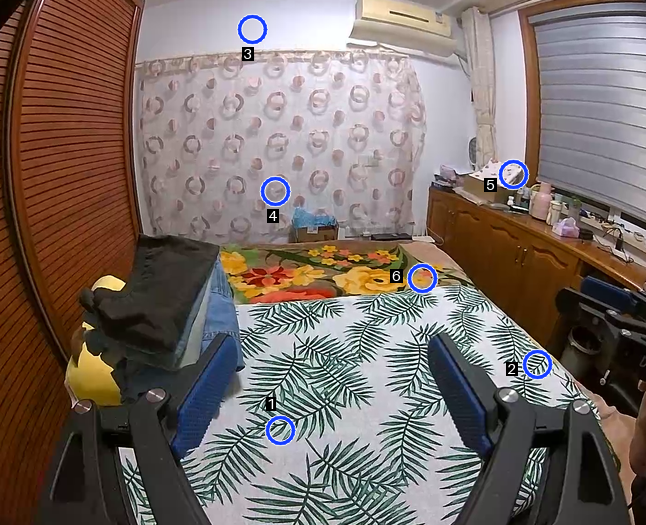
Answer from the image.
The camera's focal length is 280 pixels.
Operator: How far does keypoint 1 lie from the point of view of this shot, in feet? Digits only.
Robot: 0.9
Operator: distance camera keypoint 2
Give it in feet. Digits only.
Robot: 1.2
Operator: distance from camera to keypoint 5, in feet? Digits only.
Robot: 5.2
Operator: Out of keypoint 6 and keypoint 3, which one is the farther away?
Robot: keypoint 3
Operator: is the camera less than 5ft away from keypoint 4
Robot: No
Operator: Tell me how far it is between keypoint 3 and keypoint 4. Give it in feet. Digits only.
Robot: 4.4
